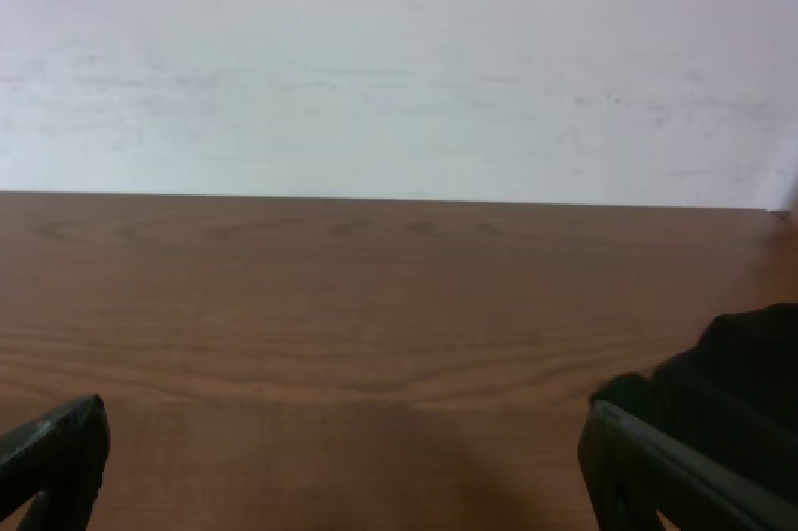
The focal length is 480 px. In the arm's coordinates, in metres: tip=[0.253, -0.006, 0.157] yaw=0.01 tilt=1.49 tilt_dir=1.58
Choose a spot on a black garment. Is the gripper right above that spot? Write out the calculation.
Black garment: at (757, 377)
Spot straight below the gripper: below the image
Offset right in the image ≈ 0.281 m
Offset up in the image ≈ 0.186 m
Image right, in the arm's axes = (cos(yaw), sin(yaw)) = (cos(0.01), sin(0.01)) = (1.000, 0.010)
Image up, in the arm's axes = (-sin(yaw), cos(yaw)) = (-0.010, 1.000)
Move = offset right × image right + offset up × image up = 0.281 × (1.000, 0.010) + 0.186 × (-0.010, 1.000) = (0.279, 0.189) m
New position = tip + move = (0.253, -0.006) + (0.279, 0.189) = (0.532, 0.183) m
Length of the move = √(0.279² + 0.189²) = 0.337 m
Lined up (within 0.02 m)? 0.337 ≥ 0.02, so no
